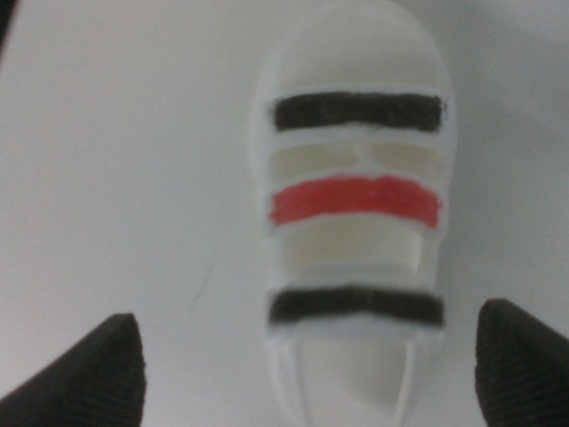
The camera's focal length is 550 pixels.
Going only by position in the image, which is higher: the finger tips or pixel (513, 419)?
the finger tips

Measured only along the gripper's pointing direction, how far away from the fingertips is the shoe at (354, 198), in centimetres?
approx. 0.8 cm

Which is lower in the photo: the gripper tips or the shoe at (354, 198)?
the gripper tips

